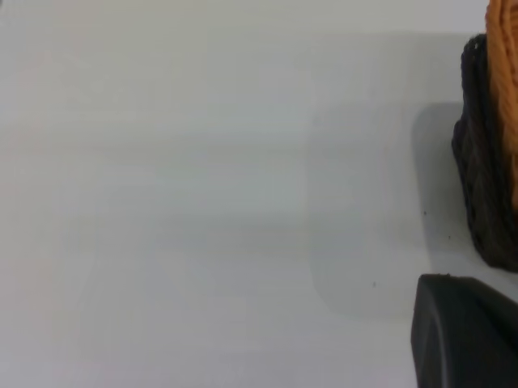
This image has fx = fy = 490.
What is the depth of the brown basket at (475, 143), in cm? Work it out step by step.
Real size ~ 17.2 cm
Opposite edges: (462, 54), (498, 267)
Apparent size = sqrt((498 - 462)**2 + (267 - 54)**2) = 216 px
Depth = focal length * real size / apparent size = 490 * 17.2 / 216 = 39.0 cm
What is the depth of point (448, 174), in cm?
45.8
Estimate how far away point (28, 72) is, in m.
0.498
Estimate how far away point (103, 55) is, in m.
0.509
